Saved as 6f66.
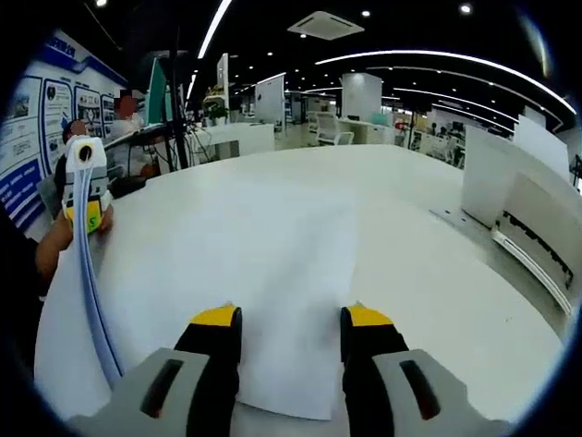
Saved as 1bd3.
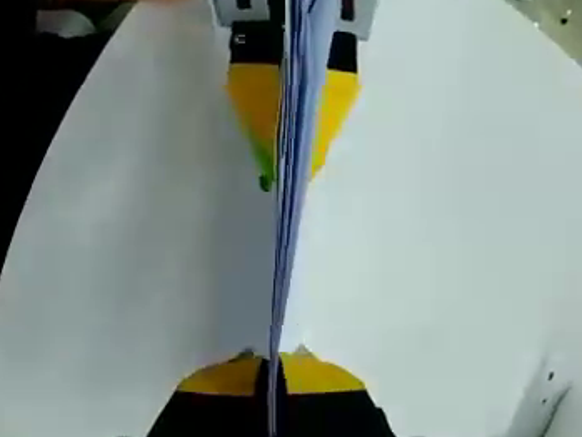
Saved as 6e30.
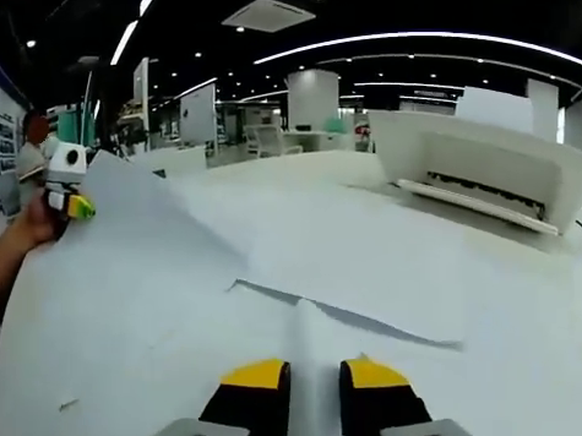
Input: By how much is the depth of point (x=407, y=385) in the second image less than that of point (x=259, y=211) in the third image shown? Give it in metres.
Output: 0.068
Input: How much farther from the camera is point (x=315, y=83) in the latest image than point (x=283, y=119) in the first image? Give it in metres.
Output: 3.135
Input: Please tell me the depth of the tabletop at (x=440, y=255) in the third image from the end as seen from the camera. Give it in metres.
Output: 0.165
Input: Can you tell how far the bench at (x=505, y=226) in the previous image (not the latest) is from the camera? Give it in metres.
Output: 0.324
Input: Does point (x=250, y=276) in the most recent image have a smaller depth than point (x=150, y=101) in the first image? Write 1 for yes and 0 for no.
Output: 1
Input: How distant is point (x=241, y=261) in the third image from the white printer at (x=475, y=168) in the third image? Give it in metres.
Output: 0.407
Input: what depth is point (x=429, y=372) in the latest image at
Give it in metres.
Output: 0.102
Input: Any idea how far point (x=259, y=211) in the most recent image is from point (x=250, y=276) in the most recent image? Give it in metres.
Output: 0.165
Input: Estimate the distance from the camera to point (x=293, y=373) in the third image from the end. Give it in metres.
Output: 0.087
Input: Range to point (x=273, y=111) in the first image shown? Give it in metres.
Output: 2.231
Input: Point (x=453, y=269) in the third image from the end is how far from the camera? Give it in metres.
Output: 0.145
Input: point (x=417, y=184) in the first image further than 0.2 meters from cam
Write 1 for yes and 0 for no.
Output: 1
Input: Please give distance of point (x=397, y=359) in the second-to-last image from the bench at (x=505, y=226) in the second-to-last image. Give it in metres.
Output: 0.180
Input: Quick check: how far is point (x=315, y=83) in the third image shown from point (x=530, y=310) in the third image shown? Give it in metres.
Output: 6.048
